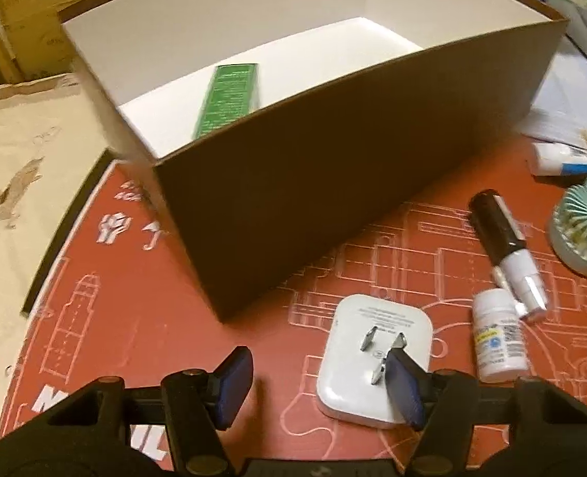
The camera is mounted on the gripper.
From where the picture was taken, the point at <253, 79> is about 0.247 metres away.
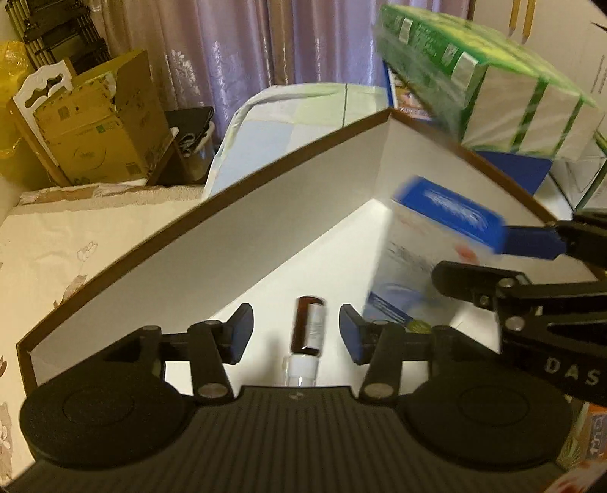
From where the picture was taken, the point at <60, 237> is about 0.671 metres away.
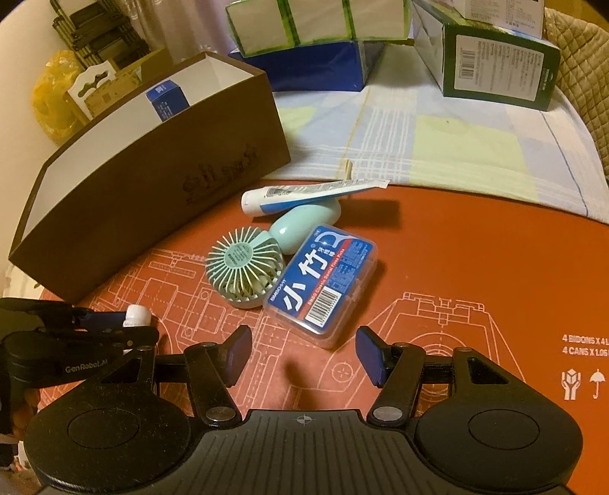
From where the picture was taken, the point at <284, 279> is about 0.205 metres away.
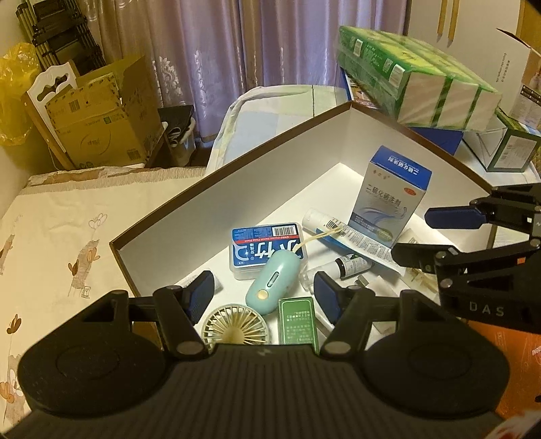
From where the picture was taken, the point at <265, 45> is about 1.132 metres away.
